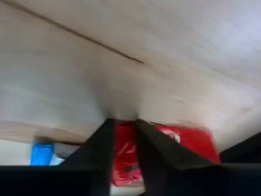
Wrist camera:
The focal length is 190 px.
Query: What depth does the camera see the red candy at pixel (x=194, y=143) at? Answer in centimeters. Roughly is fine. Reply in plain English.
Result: In camera coordinates, the red candy at pixel (x=194, y=143) has a depth of 12 cm.
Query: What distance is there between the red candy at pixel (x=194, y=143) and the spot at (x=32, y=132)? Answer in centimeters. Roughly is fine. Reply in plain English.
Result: Measured point to point, the red candy at pixel (x=194, y=143) and the spot at (x=32, y=132) are 10 cm apart.
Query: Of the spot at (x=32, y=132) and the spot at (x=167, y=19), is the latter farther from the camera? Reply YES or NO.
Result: NO.
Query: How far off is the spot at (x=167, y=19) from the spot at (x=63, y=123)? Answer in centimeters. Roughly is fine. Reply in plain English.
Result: The Euclidean distance from the spot at (x=63, y=123) to the spot at (x=167, y=19) measures 7 cm.
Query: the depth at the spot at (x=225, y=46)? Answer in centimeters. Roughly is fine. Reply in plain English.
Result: From the viewpoint of this photo, the spot at (x=225, y=46) is 8 cm away.
